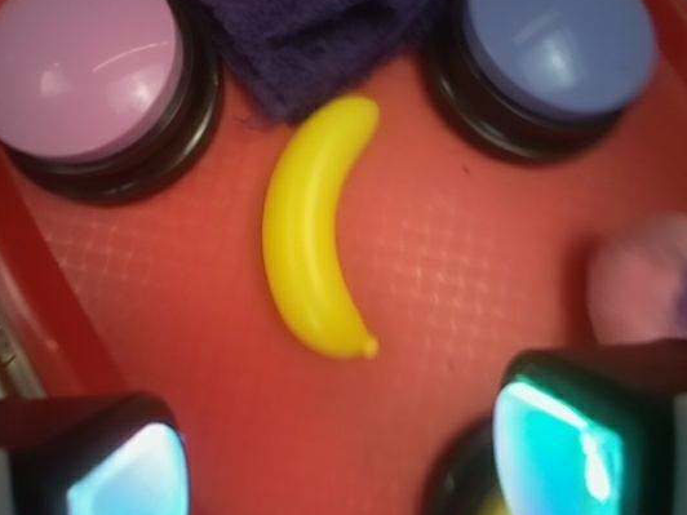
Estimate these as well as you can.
How far does the camera sit from point 360,63 in millimeters? Number only.
Answer: 150
Between point 45,355 and point 461,194, which is at greater depth?
Answer: point 461,194
How much distance separates the camera from point 510,121 in millimeters? Number only.
Answer: 146
Can you tell how far point 279,48 is from the camera in millimeters? Number only.
Answer: 148
Give an estimate of the distance between point 510,121 and point 360,63. I need it in millimeters. Number only.
Answer: 56
Depth estimate for point 205,212, please. I need it in millimeters. Number only.
Answer: 154
